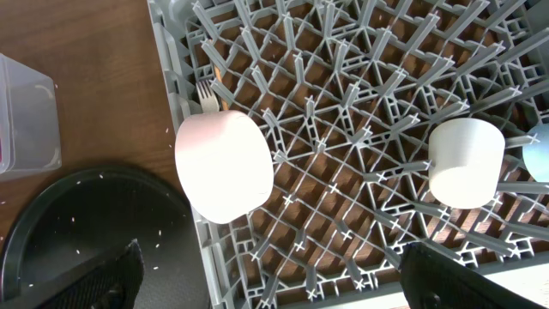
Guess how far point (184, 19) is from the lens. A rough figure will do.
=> 43 cm
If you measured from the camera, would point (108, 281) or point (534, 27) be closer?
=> Point (108, 281)
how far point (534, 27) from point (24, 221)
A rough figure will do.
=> 82 cm
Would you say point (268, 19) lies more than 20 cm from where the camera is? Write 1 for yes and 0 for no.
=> 1
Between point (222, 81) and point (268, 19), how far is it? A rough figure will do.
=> 12 cm
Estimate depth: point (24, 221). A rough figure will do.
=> 46 cm
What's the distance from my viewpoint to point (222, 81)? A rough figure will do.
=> 43 cm
